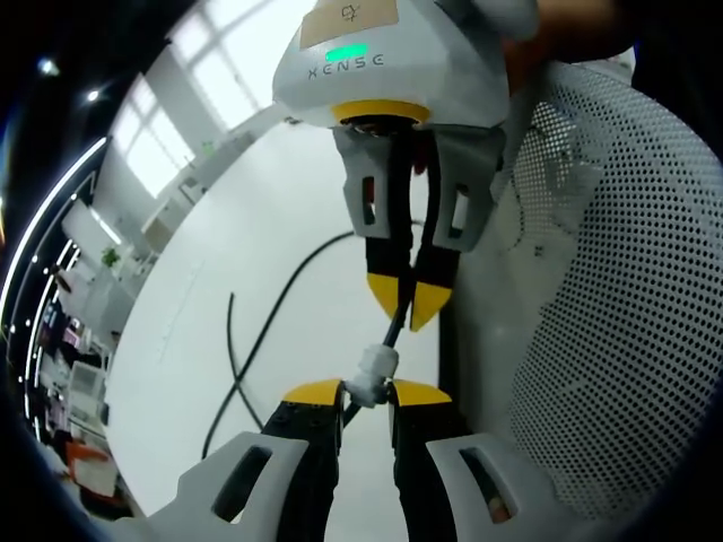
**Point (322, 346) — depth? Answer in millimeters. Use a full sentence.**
The camera is separated from point (322, 346) by 267 millimeters.

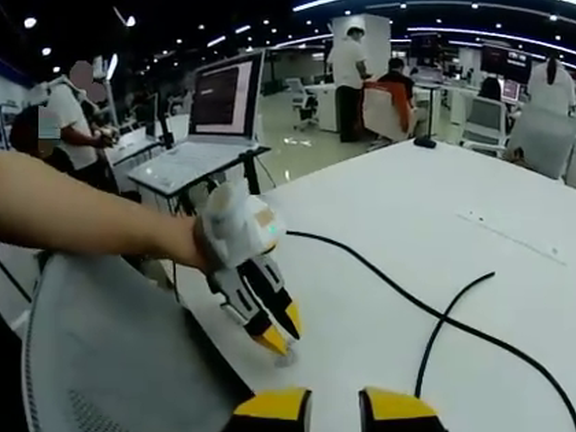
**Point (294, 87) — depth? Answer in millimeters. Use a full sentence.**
The camera is separated from point (294, 87) by 4936 millimeters.

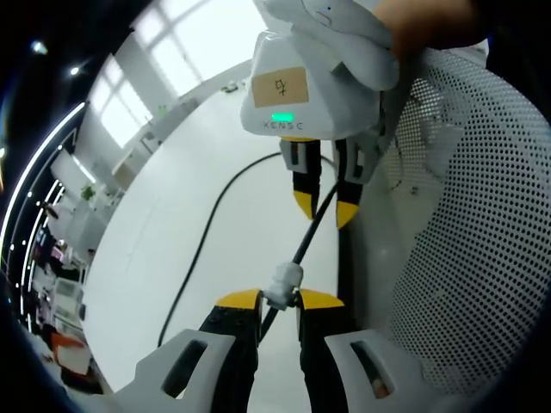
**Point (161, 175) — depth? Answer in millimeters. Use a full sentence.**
The camera is separated from point (161, 175) by 669 millimeters.

